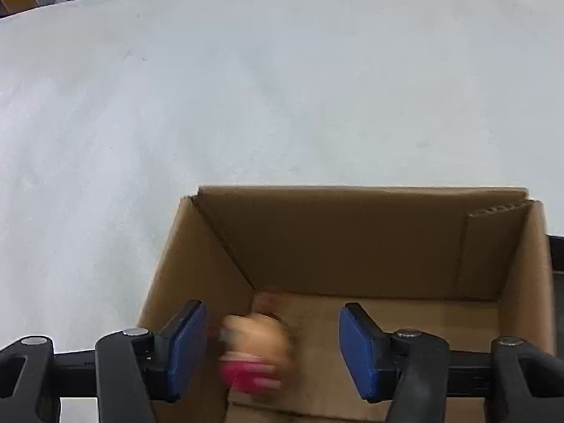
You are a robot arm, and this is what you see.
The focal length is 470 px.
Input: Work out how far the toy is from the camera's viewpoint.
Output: 19.3 cm
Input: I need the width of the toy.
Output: 3.1 cm
